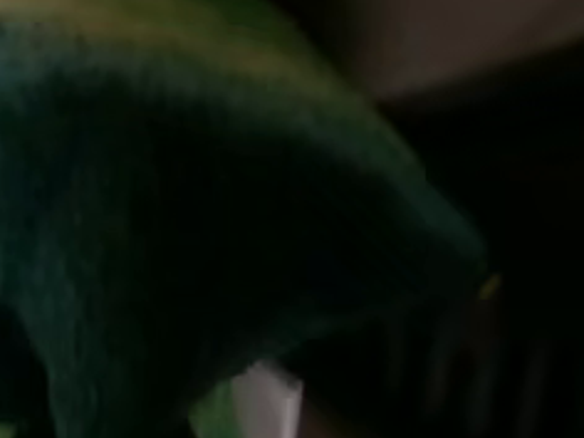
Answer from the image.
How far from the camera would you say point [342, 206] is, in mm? About 87 millimetres
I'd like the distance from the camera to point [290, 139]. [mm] About 87 millimetres
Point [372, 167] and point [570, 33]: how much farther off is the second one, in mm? About 78 millimetres
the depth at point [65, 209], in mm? About 76 millimetres
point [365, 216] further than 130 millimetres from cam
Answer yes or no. No
